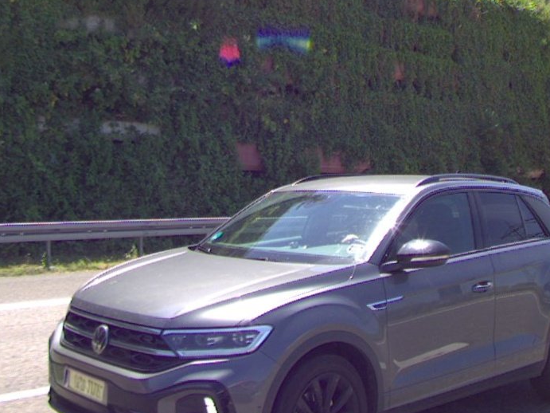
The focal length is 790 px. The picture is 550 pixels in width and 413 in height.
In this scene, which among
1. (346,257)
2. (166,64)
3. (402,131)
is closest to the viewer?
(346,257)

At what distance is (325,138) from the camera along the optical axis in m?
23.2

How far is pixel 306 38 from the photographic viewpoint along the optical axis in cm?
2338

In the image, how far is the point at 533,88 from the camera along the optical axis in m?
32.1

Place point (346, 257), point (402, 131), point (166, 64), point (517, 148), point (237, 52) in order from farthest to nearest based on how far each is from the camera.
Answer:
point (517, 148), point (402, 131), point (237, 52), point (166, 64), point (346, 257)

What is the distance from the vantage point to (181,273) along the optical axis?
4.82m

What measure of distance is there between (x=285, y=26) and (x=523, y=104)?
1279 centimetres

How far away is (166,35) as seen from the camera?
19.7m

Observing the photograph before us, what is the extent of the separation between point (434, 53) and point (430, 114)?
2.35 m

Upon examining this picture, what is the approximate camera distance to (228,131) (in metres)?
20.1

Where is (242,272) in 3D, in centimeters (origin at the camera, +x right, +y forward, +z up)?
(-20, 454, -36)

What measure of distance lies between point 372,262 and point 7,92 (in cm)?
1378

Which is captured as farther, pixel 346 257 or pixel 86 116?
pixel 86 116

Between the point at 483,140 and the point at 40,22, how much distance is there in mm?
17074

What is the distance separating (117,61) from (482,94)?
1559cm

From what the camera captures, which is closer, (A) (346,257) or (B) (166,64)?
(A) (346,257)

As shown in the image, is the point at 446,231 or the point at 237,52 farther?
the point at 237,52

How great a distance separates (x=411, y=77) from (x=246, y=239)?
22180 millimetres

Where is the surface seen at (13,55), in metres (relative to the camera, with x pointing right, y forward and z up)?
(-5.62, 16.53, 3.11)

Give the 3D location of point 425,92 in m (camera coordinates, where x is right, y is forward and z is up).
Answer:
(5.07, 27.13, 3.72)

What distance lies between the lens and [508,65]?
102 feet

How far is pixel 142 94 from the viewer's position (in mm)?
18225

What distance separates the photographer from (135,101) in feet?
61.6
